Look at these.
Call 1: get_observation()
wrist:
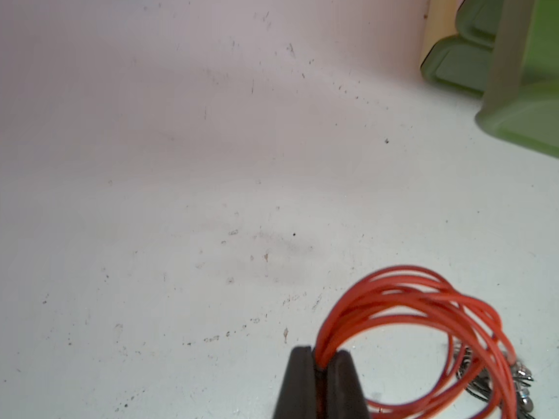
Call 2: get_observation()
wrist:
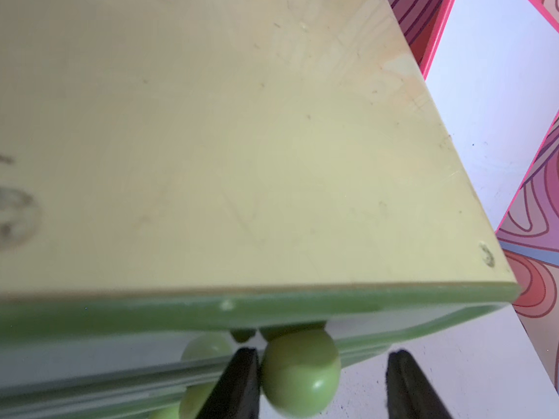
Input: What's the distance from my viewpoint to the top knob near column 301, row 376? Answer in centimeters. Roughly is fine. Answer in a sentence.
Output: The range from the camera to the top knob near column 301, row 376 is 9 centimeters.
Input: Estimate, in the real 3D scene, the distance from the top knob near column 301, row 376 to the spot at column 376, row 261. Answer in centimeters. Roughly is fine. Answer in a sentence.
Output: The top knob near column 301, row 376 and the spot at column 376, row 261 sit about 4 centimeters from each other.
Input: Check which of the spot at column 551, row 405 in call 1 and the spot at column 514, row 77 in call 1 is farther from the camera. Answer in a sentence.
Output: When the spot at column 551, row 405 in call 1 and the spot at column 514, row 77 in call 1 are compared by camera distance, the farther is the spot at column 551, row 405 in call 1.
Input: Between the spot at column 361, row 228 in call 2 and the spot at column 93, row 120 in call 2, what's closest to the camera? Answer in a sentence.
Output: The spot at column 361, row 228 in call 2 and the spot at column 93, row 120 in call 2 differ in depth, and the closer of them is the spot at column 93, row 120 in call 2.
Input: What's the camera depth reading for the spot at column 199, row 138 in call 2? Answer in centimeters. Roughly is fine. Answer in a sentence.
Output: In camera coordinates, the spot at column 199, row 138 in call 2 has a depth of 8 centimeters.
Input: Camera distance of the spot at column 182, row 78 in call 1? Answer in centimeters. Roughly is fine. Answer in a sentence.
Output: In camera coordinates, the spot at column 182, row 78 in call 1 has a depth of 33 centimeters.
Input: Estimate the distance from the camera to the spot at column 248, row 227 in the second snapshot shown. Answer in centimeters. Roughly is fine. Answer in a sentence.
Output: The camera is separated from the spot at column 248, row 227 in the second snapshot shown by 7 centimeters.
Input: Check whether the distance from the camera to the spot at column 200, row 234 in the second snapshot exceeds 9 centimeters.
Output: No.
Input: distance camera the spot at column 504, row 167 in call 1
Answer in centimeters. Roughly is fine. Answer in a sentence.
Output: Relative to the camera, the spot at column 504, row 167 in call 1 sits at a depth of 31 centimeters.
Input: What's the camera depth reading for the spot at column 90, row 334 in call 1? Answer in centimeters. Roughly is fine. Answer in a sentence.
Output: From where the picture was taken, the spot at column 90, row 334 in call 1 is about 29 centimeters away.
